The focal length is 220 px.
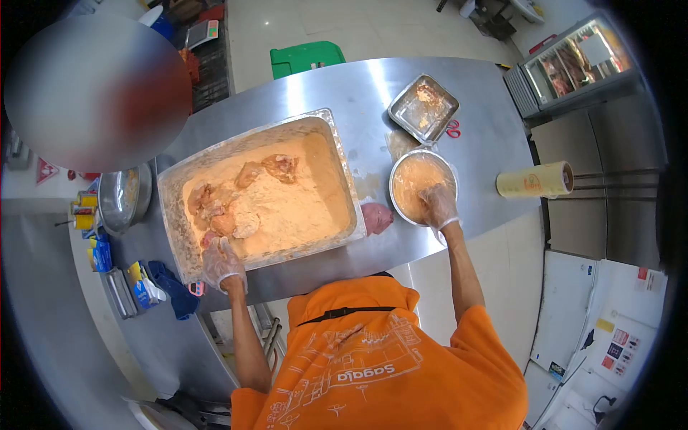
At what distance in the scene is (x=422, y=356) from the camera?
26.4 cm

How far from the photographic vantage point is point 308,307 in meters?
0.544

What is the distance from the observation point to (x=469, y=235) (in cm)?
70.0

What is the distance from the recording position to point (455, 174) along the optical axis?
23.04 inches

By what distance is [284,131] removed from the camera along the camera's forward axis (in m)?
0.521

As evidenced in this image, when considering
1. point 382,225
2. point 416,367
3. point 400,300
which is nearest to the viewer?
point 416,367

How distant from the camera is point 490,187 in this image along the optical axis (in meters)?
0.665

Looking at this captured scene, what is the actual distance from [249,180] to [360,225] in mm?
335

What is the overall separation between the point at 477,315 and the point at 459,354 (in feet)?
0.345

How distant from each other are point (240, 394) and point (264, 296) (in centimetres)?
39.7

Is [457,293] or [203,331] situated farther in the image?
[203,331]

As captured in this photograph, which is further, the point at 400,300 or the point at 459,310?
the point at 400,300

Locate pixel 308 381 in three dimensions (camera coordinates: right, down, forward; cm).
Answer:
(-4.5, 25.9, 28.0)

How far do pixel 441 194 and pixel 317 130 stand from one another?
36.6cm

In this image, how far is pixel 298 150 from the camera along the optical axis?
0.615m

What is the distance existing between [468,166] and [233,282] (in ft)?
2.686

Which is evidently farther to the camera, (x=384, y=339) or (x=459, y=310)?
(x=459, y=310)

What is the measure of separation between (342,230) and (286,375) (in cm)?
37.0

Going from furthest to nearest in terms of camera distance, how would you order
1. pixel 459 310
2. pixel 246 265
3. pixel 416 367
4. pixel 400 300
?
pixel 400 300, pixel 246 265, pixel 459 310, pixel 416 367

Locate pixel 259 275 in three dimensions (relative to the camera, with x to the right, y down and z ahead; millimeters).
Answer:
(-246, 179, 660)

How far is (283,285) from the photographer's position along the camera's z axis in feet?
2.198

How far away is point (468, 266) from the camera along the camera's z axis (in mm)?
449

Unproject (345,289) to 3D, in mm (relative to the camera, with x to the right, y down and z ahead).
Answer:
(23, 189, 569)
